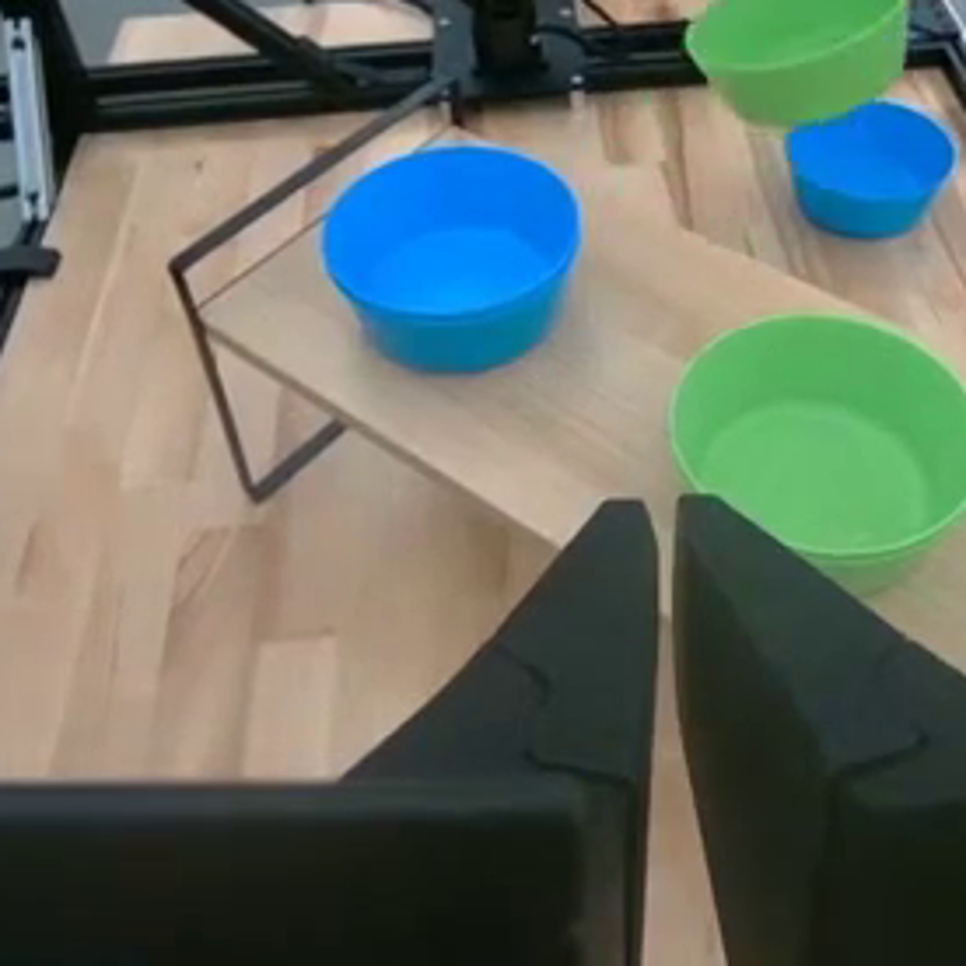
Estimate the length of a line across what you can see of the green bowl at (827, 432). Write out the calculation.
Real span ≈ 11.8 cm
Endpoints: (702, 352), (960, 513)
Span in pixels = √((960 - 702)² + (513 - 352)²) = 304 px
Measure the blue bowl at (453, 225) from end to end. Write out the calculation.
Real span ≈ 11.8 cm
Endpoints: (323, 259), (572, 259)
Span in pixels = 572 - 323 = 249 px
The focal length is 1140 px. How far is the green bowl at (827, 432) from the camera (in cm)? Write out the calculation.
Distance from the camera = focal length × real span / span in pixels = 1140 × 11.8 / 304 = 44.2 cm
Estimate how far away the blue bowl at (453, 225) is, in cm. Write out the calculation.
Distance from the camera = focal length × real span / span in pixels = 1140 × 11.8 / 249 = 54.0 cm
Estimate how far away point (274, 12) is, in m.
1.06
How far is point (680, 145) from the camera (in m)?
0.89
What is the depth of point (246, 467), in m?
0.67
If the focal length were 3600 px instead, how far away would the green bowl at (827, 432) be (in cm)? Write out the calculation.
Distance from the camera = focal length × real span / span in pixels = 3600 × 11.8 / 304 = 139.7 cm
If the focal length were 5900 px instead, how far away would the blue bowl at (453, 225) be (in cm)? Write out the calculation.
Distance from the camera = focal length × real span / span in pixels = 5900 × 11.8 / 249 = 279.6 cm
